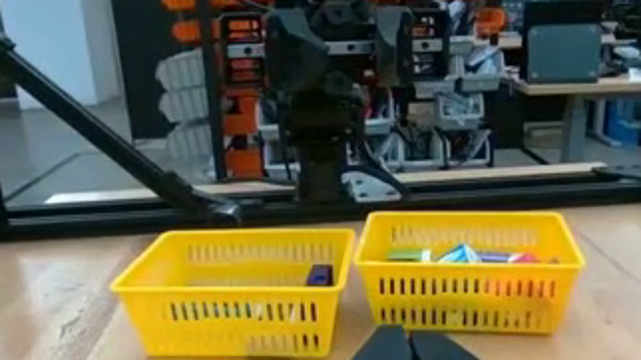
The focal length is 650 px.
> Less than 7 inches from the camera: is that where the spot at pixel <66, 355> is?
No.
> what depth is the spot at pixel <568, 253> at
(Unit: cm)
43.5 centimeters.
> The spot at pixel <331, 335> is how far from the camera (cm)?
41.2 centimeters.
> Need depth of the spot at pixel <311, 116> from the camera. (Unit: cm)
65.4 centimeters.
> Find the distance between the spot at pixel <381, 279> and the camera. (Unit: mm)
430 millimeters.
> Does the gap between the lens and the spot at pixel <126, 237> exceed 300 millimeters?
Yes.
